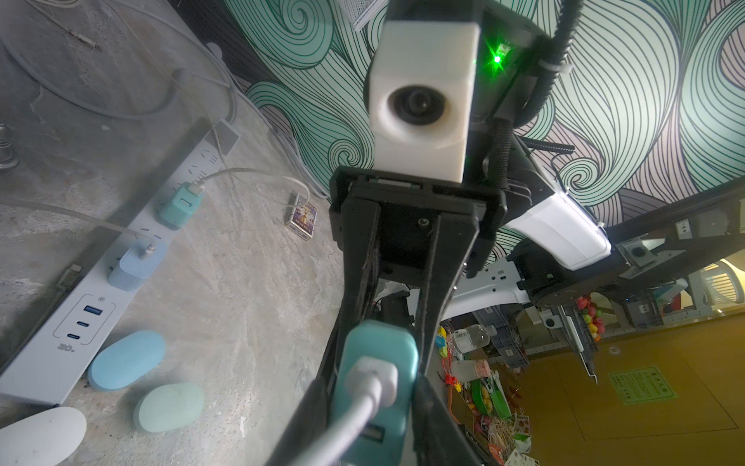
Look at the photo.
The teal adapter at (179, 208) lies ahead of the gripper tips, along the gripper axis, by 0.23 m.
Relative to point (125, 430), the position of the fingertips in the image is higher.
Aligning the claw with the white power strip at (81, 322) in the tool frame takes 0.26 m to the left and 0.08 m down.
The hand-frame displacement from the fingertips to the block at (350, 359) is 0.01 m to the left, 0.01 m up and 0.00 m forward.
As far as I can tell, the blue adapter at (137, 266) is 0.25 m from the camera.
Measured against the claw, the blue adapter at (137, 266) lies left.
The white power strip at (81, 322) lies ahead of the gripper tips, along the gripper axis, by 0.12 m.
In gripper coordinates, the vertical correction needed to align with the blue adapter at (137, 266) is 0.05 m down.
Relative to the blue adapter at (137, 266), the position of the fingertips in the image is lower.
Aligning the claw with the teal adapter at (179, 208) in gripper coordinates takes 0.22 m to the left and 0.02 m down.
